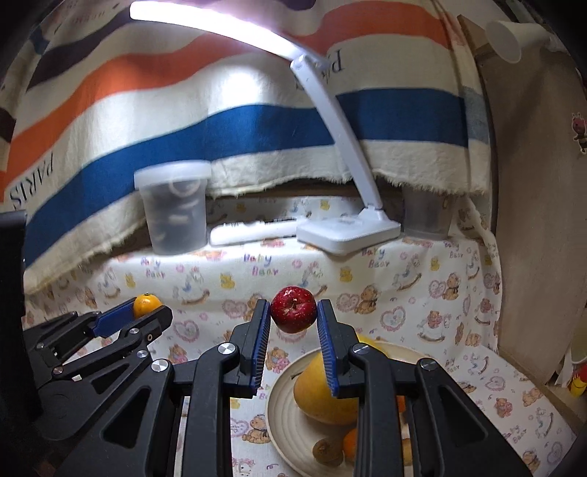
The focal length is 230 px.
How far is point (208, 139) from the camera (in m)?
0.256
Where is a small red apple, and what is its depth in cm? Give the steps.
Pixel: (293, 309)
Endpoints: (274, 320), (314, 297)
Size in the image = √((314 - 274)² + (320 - 297)²) = 46 px
True size ≈ 2.5 cm
Distance = focal length · true size / size in the image = 230 · 2.5 / 46 = 12.5 cm
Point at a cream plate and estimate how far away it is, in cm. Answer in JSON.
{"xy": [284, 410], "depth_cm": 18.1}
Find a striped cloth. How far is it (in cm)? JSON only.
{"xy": [219, 139], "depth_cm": 24.8}
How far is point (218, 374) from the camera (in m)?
0.064
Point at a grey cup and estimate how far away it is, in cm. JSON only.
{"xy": [427, 217], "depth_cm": 27.5}
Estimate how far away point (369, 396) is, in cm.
5.5
